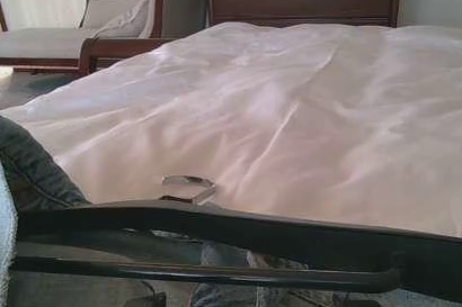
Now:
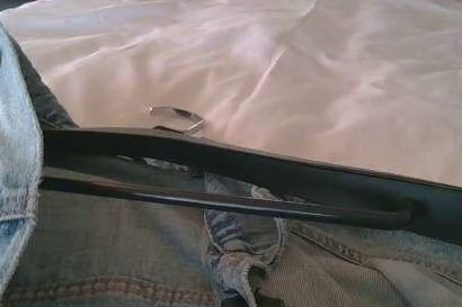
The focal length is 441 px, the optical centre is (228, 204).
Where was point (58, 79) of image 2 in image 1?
[76, 157]
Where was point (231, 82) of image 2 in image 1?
[243, 142]
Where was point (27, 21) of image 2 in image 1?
[57, 105]
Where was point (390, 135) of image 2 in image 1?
[407, 181]
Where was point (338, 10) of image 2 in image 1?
[357, 59]
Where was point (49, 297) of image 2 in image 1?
out of view
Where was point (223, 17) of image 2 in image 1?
[240, 79]
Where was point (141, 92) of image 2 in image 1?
[153, 161]
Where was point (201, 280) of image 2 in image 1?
out of view
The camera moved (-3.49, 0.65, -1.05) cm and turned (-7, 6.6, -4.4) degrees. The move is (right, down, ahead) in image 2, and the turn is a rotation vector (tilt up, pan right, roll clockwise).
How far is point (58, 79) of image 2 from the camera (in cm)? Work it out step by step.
Match in image 1: (76, 157)
Lens distortion: small
Corrected for the turn = (76, 157) rotated by (7, -6.6, 4.4) degrees = (19, 83)
Shift in x = 19 - 58 = -39 px
Pixels from centre = 19 - 228 = -209 px
Depth = (focal length * move right - pixels from centre * move ahead) / shift = (441 * (-3.49) - (-209) * (-1.05)) / (-39) = (-1539.09 - 219.45) / (-39) = -1758.54 / (-39) = 45.1 cm
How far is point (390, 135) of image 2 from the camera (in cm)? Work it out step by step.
Match in image 1: (407, 181)
Lens distortion: small
Corrected for the turn = (407, 181) rotated by (7, -6.6, 4.4) degrees = (355, 140)
Shift in x = 355 - 390 = -35 px
Pixels from centre = 355 - 228 = 127 px
Depth = (focal length * move right - pixels from centre * move ahead) / shift = (441 * (-3.49) - 127 * (-1.05)) / (-35) = (-1539.09 - (-133.35)) / (-35) = -1405.74 / (-35) = 40.2 cm
